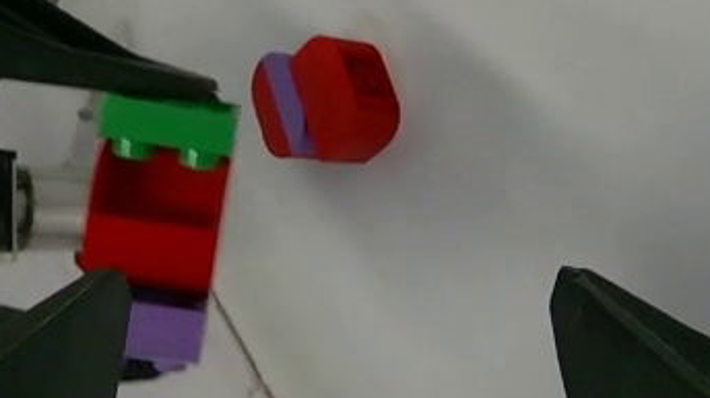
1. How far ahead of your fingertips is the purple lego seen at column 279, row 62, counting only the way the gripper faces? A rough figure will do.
26 centimeters.
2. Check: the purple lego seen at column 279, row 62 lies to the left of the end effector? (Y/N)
Y.
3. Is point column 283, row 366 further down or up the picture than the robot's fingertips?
Down.
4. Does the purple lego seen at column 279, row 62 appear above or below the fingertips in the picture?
Above.
